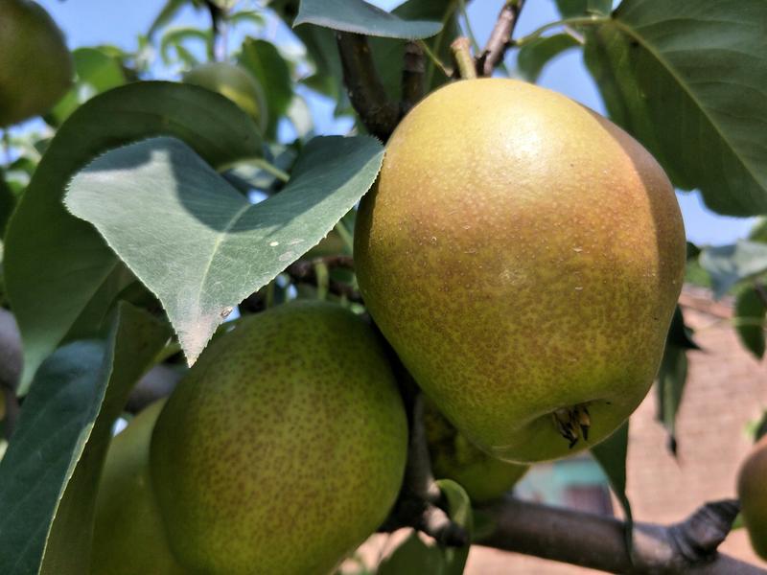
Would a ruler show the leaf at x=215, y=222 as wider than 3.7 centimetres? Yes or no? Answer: yes
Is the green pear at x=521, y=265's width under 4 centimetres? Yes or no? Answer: no
